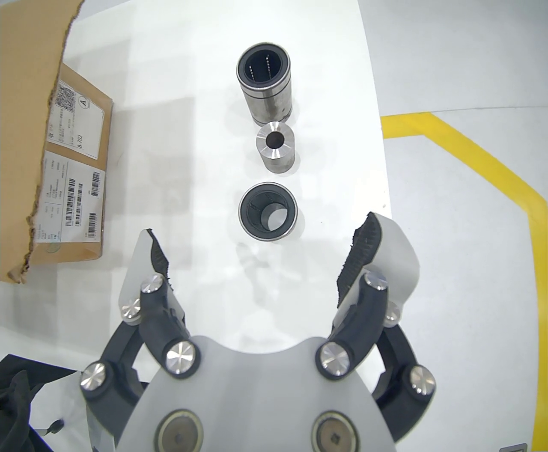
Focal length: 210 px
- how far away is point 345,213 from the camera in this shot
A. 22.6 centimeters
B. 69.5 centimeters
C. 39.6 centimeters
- A
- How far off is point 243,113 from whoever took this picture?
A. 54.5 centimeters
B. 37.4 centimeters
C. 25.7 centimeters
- C
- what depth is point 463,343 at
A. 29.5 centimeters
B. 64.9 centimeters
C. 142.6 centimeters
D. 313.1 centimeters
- B
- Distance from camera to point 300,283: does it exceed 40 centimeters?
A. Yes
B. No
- B
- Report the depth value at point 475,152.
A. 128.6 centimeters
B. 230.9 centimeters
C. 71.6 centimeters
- C
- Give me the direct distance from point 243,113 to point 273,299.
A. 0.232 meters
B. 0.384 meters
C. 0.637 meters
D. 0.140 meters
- A
